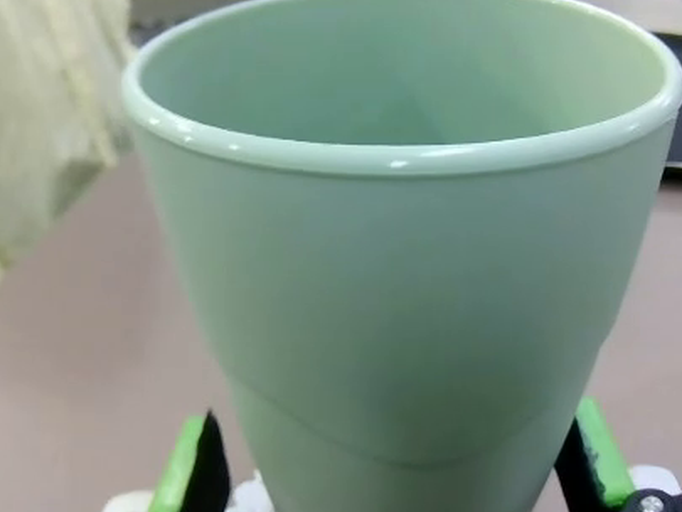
> How far is the pale mint cup seen at 408,256 from where the picture was taken? Roughly is fine.
3in
> Does the gap between the lens and the point at 403,83 exceed 10in?
no
> Distance of the point at 403,83 relative to the pale mint cup seen at 408,256? Roughly is fine.
3in
> Which lies at a shorter distance from the camera: the point at 467,160 or the point at 106,152?
the point at 467,160
> What's the depth of the point at 90,420 in this frame? Roughly is fine.
9in
